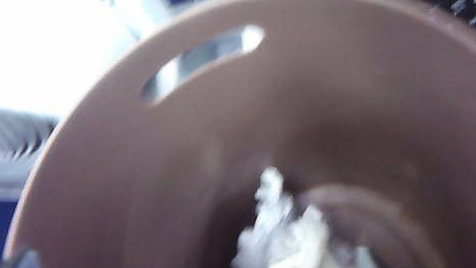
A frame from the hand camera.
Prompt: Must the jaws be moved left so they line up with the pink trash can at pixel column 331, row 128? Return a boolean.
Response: False

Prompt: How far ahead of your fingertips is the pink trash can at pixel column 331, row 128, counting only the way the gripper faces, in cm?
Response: 16.2 centimetres forward.

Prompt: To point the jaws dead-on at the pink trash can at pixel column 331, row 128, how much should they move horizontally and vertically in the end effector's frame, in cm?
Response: 6.4 centimetres right; 8.7 centimetres down.

